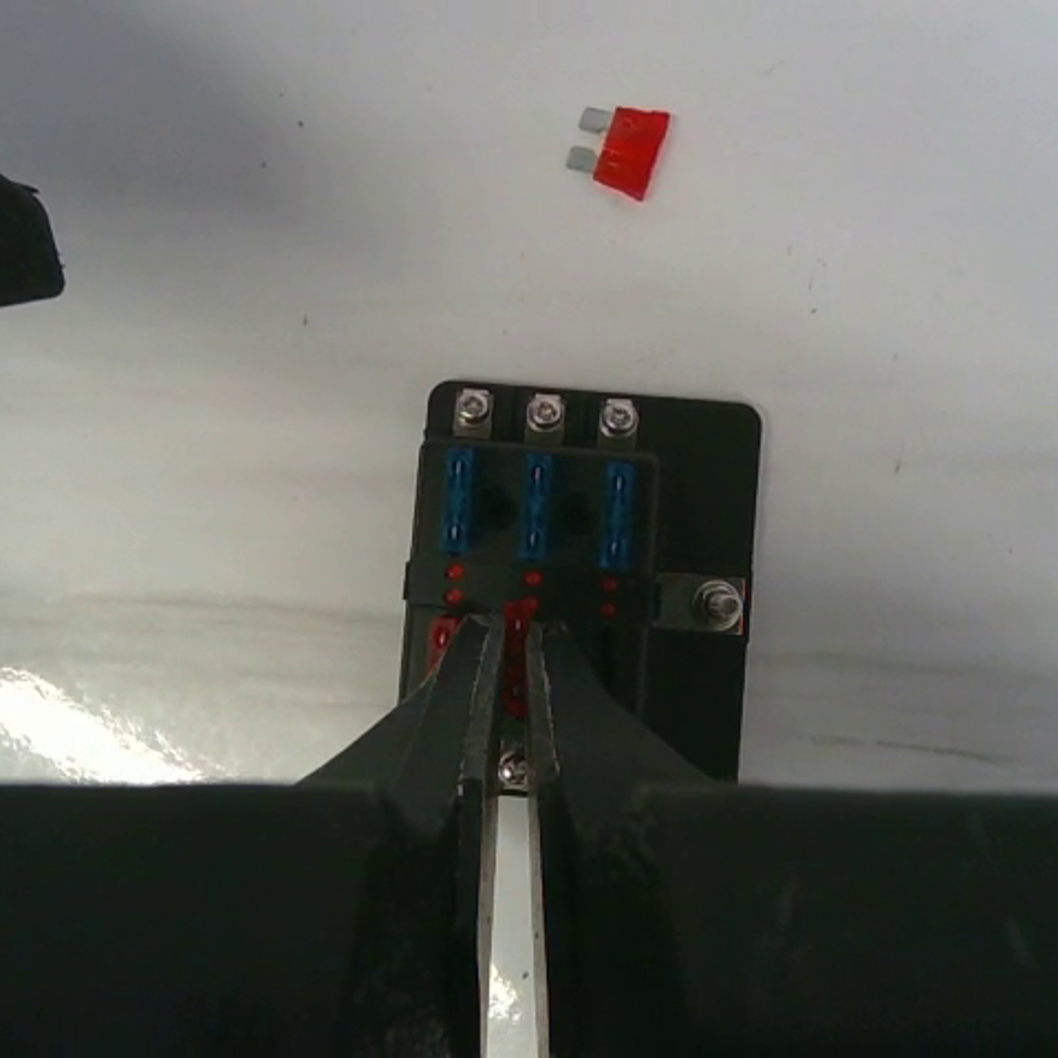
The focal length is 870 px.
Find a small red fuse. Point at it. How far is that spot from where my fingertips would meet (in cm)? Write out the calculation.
Where the fingertips would meet: pixel (497, 639), depth ≈ 14.9 cm
Small red fuse: pixel (635, 133), depth ≈ 18.5 cm
Forward = object depth - fingertip depth = 18.5 - 14.9 = 3.6 cm
Right of the fingertips ≈ 2.8 cm
Down from the fingertips ≈ -10.4 cm
Distance = √(forward² + right² + down²) = √(3.6² + 2.8² + (-10.4)²) = 11.4 cm
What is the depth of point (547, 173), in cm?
18.9
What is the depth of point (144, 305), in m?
0.189
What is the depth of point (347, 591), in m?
0.185
